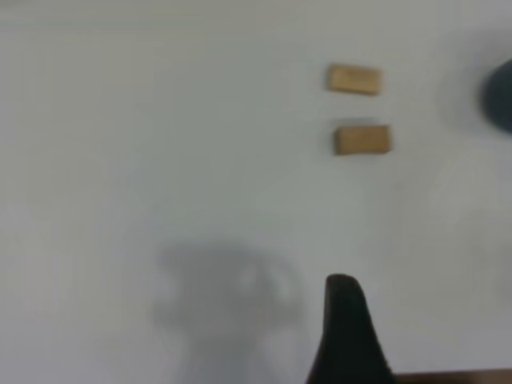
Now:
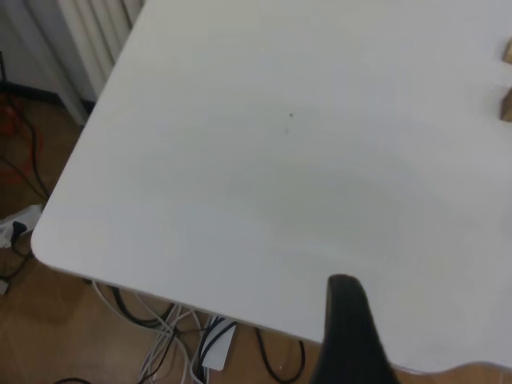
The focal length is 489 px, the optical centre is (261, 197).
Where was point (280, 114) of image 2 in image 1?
[135, 211]
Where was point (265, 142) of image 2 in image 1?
[130, 244]
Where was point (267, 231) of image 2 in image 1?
[158, 330]
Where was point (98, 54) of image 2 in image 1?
out of view
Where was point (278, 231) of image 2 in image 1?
[167, 327]
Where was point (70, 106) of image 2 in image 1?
out of view
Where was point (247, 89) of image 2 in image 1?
[96, 193]
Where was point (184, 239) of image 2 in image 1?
[88, 362]
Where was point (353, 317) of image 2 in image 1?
on the gripper
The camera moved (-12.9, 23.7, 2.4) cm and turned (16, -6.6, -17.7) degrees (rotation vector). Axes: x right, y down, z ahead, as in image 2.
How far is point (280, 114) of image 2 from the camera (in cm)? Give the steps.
In image 1: (135, 211)
Lens distortion: small
Corrected for the turn = (135, 211) rotated by (-16, 6.6, 17.7) degrees = (170, 316)
Disparity in y = 316 - 114 = 202 px
Pixels from centre = 316 - 197 = 119 px
Depth = (focal length * move down - pixels from centre * move ahead) / disparity = (489 * 23.7 - 119 * 2.4) / 202 = (11589.3 - 285.6) / 202 = 11303.7 / 202 = 56.0 cm
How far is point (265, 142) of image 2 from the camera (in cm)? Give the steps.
In image 1: (130, 244)
Lens distortion: small
Corrected for the turn = (130, 244) rotated by (-16, 6.6, 17.7) degrees = (153, 348)
Disparity in y = 348 - 142 = 206 px
Pixels from centre = 348 - 197 = 151 px
Depth = (focal length * move down - pixels from centre * move ahead) / disparity = (489 * 23.7 - 151 * 2.4) / 206 = (11589.3 - 362.4) / 206 = 11226.9 / 206 = 54.5 cm
